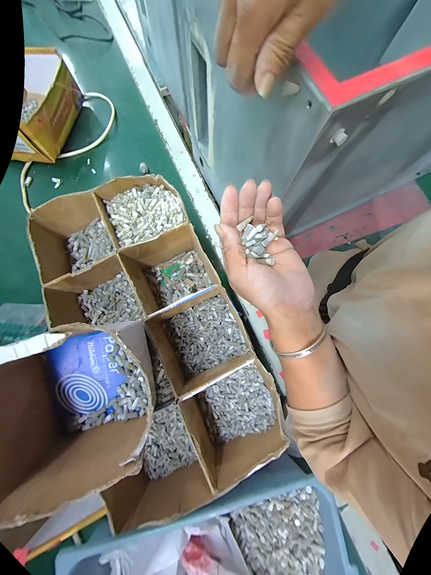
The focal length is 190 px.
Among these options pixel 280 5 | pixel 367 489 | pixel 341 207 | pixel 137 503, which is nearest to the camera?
pixel 280 5

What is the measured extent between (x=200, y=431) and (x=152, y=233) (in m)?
0.356

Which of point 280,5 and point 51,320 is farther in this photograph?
point 51,320

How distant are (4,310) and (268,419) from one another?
509 mm

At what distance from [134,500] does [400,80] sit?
0.601 m

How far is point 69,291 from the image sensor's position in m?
0.352

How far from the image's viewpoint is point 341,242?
0.458 metres

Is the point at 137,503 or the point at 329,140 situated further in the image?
the point at 137,503

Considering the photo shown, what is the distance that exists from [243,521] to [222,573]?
6.8 centimetres

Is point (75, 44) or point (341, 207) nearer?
point (341, 207)

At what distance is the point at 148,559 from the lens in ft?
1.018

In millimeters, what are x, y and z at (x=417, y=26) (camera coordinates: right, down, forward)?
(411, -529, 384)

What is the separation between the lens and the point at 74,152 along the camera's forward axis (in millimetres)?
483

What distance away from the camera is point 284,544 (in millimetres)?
283

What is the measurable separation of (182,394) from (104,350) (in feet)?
0.424

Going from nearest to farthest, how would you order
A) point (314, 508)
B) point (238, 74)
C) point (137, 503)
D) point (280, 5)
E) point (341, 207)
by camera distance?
point (280, 5) < point (238, 74) < point (314, 508) < point (137, 503) < point (341, 207)

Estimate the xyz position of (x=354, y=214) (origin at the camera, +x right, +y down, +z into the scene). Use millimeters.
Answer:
(349, -183, 474)

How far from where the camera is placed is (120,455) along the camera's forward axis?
210 mm

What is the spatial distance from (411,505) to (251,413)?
229 millimetres

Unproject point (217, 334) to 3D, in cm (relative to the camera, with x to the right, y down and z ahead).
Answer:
(0.4, 8.8, 35.8)

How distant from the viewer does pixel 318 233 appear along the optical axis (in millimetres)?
461

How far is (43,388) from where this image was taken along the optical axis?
0.248m

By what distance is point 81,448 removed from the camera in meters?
0.210
